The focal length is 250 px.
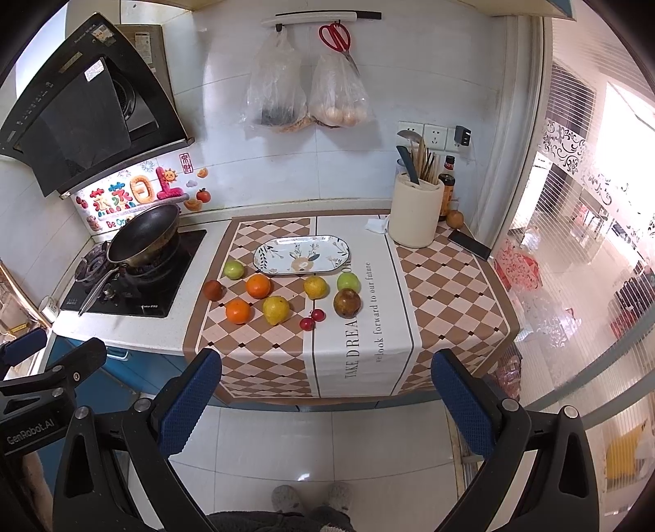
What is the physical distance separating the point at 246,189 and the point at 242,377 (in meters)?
0.641

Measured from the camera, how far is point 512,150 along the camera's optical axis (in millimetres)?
570

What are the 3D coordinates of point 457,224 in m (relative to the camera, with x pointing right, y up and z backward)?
(0.472, 0.191, -0.808)

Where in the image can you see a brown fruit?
(347, 303)

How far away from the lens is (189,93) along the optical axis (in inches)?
21.90

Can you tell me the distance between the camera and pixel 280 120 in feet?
1.931

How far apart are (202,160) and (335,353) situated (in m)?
0.769

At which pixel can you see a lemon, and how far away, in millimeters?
[315, 287], 613 millimeters

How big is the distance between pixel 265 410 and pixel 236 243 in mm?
856

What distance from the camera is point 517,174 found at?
0.598 m

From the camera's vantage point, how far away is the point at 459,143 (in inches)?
26.46

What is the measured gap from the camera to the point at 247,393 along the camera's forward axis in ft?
2.319

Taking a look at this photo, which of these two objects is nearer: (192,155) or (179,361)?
(179,361)

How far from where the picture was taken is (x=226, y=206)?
0.900 m

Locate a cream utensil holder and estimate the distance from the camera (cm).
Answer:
(416,215), 68.0 cm

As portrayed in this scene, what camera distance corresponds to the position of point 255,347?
55.2cm

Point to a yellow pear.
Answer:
[275,310]

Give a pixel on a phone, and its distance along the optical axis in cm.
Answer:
[469, 244], 75.3 cm

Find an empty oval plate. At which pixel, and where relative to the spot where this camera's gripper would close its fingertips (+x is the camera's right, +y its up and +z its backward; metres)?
(301, 255), offset (-0.074, 0.104, -0.621)

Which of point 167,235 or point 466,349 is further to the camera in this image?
point 167,235

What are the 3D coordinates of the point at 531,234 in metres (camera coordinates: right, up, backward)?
(0.773, 0.163, -0.704)

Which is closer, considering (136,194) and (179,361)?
(179,361)

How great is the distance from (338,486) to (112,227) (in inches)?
64.06
